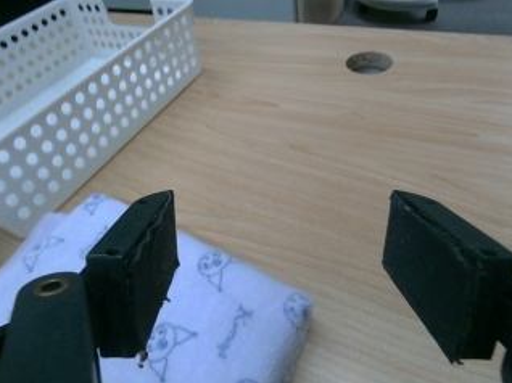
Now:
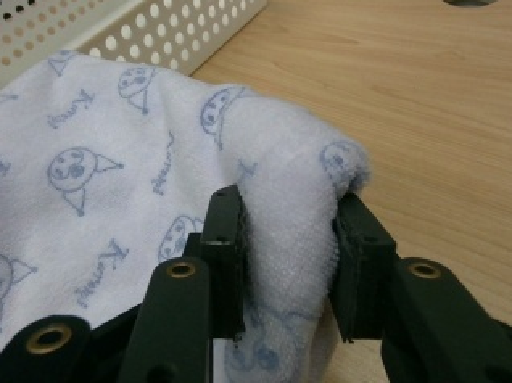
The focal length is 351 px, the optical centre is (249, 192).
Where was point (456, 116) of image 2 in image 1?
[356, 168]
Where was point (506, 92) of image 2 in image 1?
[395, 146]
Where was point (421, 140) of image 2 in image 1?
[328, 191]
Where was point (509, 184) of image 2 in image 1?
hidden
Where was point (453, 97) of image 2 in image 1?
[354, 151]
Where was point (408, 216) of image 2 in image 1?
[316, 259]
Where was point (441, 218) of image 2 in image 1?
[344, 258]
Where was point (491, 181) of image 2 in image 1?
[383, 223]
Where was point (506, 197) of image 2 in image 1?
hidden
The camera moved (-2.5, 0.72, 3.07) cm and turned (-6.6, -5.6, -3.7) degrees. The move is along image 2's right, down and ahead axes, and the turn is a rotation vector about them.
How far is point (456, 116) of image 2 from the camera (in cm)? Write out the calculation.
Match in image 1: (356, 168)
Lens distortion: small
Corrected for the turn = (356, 168) rotated by (6.6, 5.6, 3.7) degrees = (399, 134)
Shift in x = 399 − 456 = -57 px
Pixels from centre = 399 − 249 = 150 px
Depth = (focal length × move right − pixels from centre × move ahead) / shift = (351 × (-2.5) − 150 × 3.07) / (-57) = (-877.5 − 460.5) / (-57) = -1338 / (-57) = 23.5 cm
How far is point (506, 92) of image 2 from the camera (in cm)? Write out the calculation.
Match in image 1: (395, 146)
Lens distortion: small
Corrected for the turn = (395, 146) rotated by (6.6, 5.6, 3.7) degrees = (445, 112)
Shift in x = 445 − 506 = -61 px
Pixels from centre = 445 − 249 = 196 px
Depth = (focal length × move right − pixels from centre × move ahead) / shift = (351 × (-2.5) − 196 × 3.07) / (-61) = (-877.5 − 601.72) / (-61) = -1479.22 / (-61) = 24.2 cm
